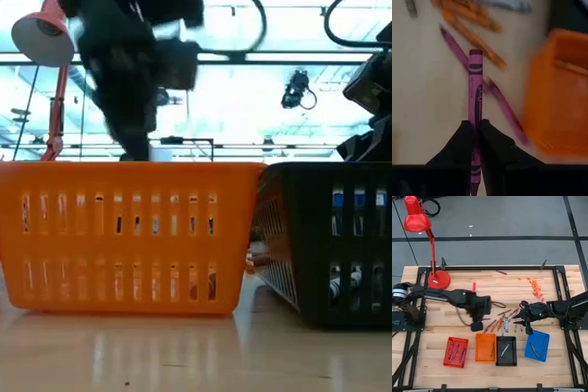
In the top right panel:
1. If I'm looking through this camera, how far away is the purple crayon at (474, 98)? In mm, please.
roughly 97 millimeters
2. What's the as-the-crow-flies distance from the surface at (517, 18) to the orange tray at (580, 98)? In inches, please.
roughly 5.0 inches
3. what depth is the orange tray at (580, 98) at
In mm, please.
roughly 243 millimeters
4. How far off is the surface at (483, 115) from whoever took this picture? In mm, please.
roughly 208 millimeters
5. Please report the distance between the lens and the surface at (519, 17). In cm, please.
roughly 21.5 centimeters
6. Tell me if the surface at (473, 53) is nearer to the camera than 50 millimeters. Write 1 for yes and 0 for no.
0
